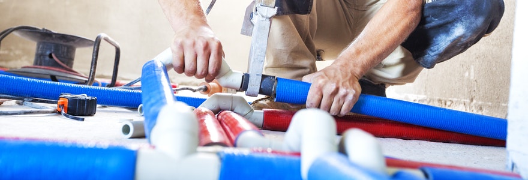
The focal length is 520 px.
object width the white pvc pipe seen at 222,76 = 3.4cm
physical length of the pvc elbow fitting seen at 233,107 = 10.4cm
depth at the white pvc pipe seen at 222,76 = 86.7cm
